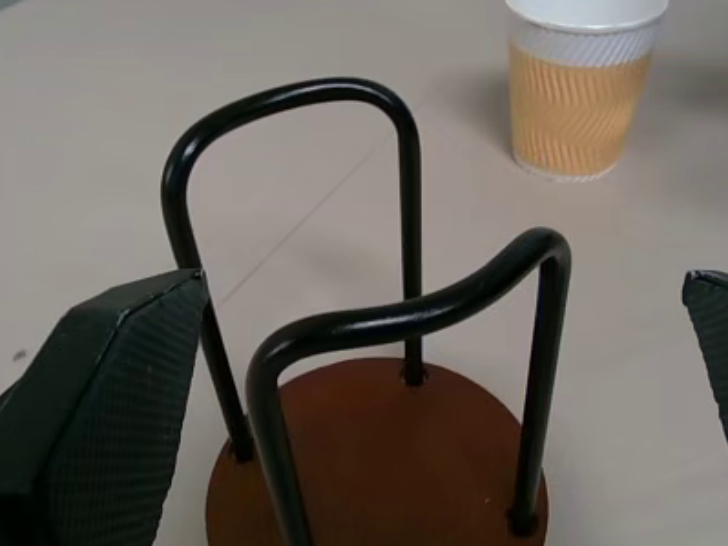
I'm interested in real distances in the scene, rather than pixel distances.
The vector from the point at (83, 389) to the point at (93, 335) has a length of 0.9 cm.
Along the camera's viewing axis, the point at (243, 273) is 32.4 cm out.
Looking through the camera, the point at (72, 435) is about 6.4 cm away.
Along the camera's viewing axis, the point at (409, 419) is 24.2 cm out.
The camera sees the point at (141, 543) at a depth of 7.9 cm.
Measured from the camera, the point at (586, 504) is 22.3 cm away.
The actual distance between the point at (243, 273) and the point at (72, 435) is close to 26.2 cm.
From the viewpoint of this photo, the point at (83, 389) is 6.7 cm away.
